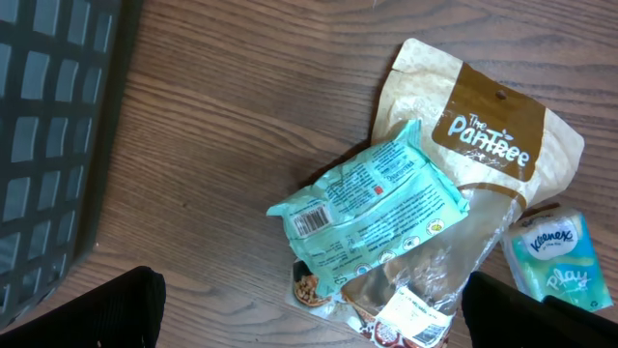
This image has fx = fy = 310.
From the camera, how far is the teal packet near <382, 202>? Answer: 21.4 cm
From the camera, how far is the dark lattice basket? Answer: 18.4 cm
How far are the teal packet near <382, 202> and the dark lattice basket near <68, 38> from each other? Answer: 21.9 cm
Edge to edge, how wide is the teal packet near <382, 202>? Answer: 7.4 cm
